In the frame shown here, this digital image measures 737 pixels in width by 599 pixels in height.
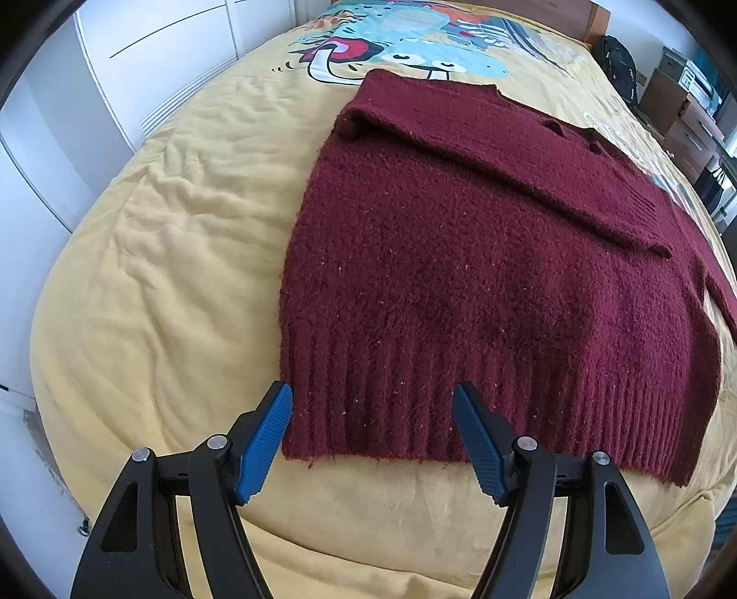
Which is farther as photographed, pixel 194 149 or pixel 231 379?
pixel 194 149

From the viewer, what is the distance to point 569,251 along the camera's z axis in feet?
0.612

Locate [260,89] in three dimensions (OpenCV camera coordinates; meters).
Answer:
(-0.187, -0.371, 0.343)

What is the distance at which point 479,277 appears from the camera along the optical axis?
18.0cm

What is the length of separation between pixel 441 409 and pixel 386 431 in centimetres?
3.4

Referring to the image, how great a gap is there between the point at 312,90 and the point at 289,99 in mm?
40

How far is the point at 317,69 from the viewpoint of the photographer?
362mm

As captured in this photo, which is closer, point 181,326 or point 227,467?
point 227,467

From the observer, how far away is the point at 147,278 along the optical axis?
0.204 metres

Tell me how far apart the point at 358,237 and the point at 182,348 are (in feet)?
0.510

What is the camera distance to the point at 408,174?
0.211m

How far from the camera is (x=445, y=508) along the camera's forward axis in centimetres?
13.9

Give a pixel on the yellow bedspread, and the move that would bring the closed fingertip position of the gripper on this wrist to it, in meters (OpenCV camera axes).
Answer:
(160, 276), offset (-0.189, -0.064, 0.073)

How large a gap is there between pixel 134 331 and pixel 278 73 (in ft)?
1.668

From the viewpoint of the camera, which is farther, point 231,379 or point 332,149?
point 332,149

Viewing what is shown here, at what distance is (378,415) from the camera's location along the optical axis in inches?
5.99

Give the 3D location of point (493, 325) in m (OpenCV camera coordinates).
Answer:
(0.080, 0.011, 0.172)

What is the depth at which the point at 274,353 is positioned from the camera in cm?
17.3
